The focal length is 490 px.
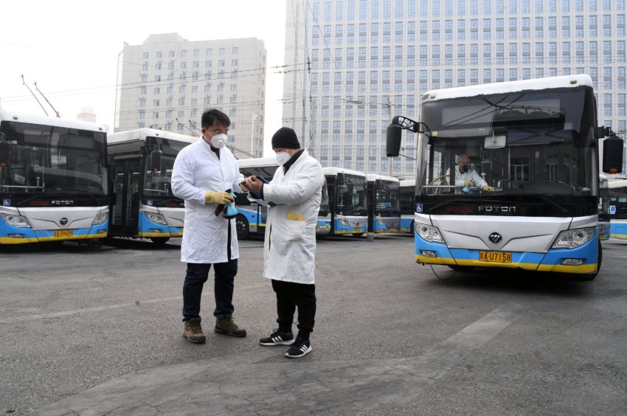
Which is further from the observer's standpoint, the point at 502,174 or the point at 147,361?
the point at 502,174

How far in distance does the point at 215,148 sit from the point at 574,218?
4857mm

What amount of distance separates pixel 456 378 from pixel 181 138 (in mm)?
11310

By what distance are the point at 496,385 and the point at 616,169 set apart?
16.3 ft

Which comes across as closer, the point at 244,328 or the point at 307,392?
the point at 307,392

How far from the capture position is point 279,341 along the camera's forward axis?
4.04 m

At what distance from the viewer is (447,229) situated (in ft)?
23.3

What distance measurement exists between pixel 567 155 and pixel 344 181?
13285 mm

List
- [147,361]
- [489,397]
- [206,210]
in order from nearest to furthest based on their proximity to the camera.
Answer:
[489,397] → [147,361] → [206,210]

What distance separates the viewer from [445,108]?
7539 millimetres

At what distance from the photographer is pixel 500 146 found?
7047 mm

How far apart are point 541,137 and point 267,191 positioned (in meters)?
4.82

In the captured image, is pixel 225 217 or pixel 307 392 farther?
pixel 225 217

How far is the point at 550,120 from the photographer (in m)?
6.83

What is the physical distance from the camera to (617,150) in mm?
6805

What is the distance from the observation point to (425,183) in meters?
7.54

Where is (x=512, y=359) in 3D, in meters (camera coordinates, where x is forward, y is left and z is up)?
(3.79, -1.55, -1.18)

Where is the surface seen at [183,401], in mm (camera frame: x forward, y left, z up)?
(2812, 754, -1121)

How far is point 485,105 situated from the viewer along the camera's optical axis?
7.28 m

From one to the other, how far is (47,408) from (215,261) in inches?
67.1

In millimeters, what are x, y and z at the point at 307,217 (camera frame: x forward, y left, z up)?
(3840, 50, -73)

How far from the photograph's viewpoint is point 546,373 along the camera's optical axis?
11.4ft

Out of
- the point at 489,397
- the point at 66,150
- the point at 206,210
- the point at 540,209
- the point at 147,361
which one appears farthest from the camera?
the point at 66,150
